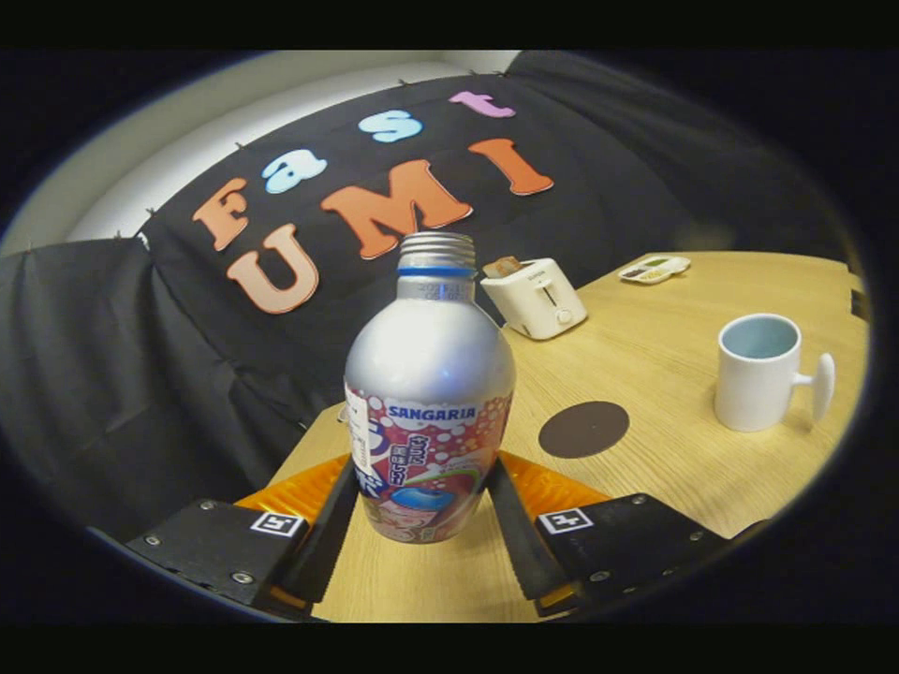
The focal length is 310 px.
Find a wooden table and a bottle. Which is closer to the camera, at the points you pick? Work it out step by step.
Wooden table: pixel (649, 346), depth ≈ 30.0 cm
Bottle: pixel (429, 402), depth ≈ 9.2 cm
Comparison: 9.2 < 30.0
Answer: bottle
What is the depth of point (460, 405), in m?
0.09
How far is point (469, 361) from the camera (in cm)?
9.4
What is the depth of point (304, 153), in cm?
72.9
